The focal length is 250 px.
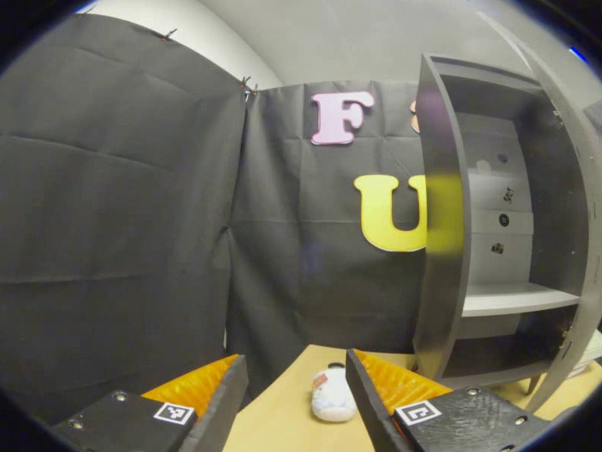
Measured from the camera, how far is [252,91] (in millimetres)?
1180

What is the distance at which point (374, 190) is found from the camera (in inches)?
36.28

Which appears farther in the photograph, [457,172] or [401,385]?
[457,172]

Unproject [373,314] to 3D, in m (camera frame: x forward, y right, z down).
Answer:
(0.869, 0.290, 0.393)

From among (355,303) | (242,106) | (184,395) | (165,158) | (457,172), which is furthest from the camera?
(242,106)

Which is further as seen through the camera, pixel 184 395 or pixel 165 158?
pixel 165 158

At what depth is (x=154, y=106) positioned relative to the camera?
2.248 feet

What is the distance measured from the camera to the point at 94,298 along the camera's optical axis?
480 mm

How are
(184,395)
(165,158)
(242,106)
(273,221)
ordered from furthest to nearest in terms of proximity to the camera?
(242,106) → (273,221) → (165,158) → (184,395)

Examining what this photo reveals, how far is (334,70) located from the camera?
2238 mm

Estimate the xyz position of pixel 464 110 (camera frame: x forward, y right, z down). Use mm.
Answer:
(608, 570, -463)

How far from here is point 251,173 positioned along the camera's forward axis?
1060 mm

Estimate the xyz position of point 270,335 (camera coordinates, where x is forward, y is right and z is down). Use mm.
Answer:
(974, -138, 558)

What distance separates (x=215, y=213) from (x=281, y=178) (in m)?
0.334

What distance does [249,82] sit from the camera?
1210 mm

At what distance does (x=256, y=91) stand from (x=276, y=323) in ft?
4.527

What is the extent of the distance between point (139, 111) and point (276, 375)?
140.1cm

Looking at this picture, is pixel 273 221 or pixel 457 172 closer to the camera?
pixel 457 172

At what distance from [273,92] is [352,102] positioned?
447 mm

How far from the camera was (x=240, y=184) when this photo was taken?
42.06 inches

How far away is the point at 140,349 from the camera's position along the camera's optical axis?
0.572m

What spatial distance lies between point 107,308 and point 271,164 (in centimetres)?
92.7

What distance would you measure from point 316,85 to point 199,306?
132.9 cm
